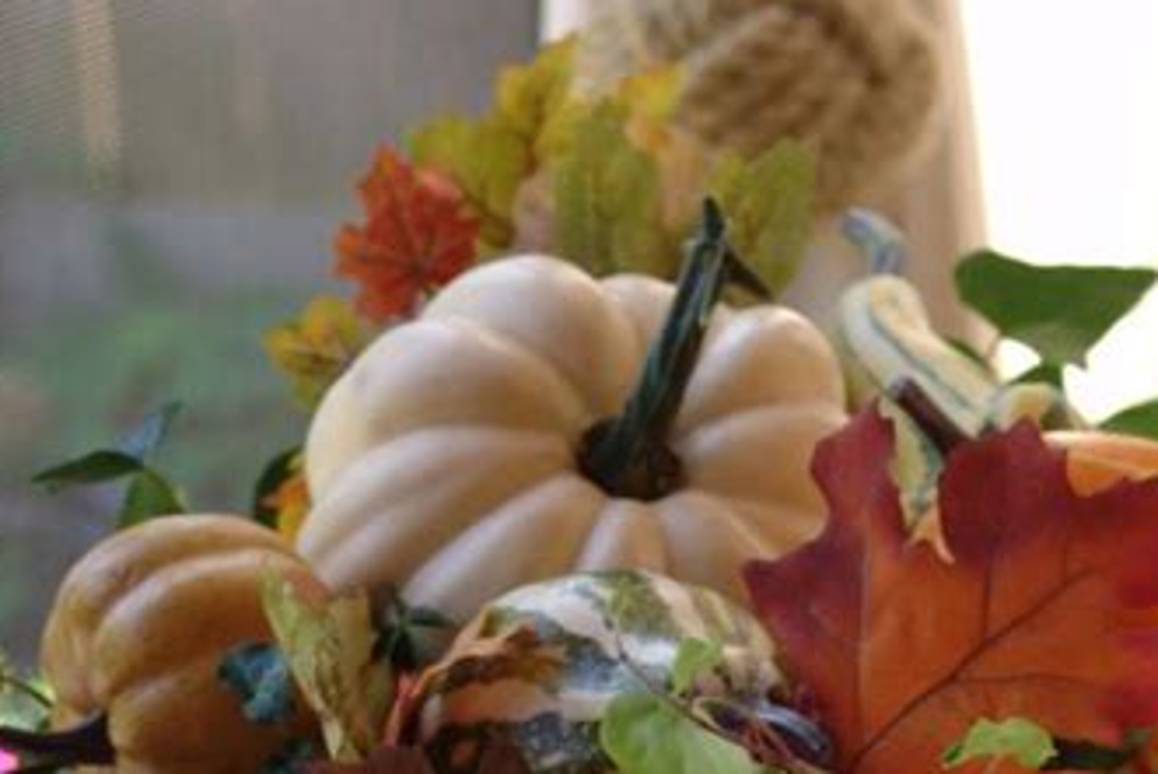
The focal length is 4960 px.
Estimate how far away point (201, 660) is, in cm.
92.1
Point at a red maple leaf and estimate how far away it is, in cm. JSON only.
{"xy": [984, 604], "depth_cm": 84.7}
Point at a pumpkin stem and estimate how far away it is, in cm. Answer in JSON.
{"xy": [666, 372], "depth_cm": 95.4}
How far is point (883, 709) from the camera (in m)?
0.853
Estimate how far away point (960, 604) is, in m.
0.847
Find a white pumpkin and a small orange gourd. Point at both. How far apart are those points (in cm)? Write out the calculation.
White pumpkin: at (523, 425), depth: about 96.5 cm
Small orange gourd: at (169, 674), depth: about 92.0 cm
Gap across the image: about 8.3 cm
Depth gap = 96.5 - 92.0 = 4.5 cm
Distance = sqrt(gap across the image^2 + depth gap^2) = sqrt(8.3^2 + 4.5^2) = 9.4 cm
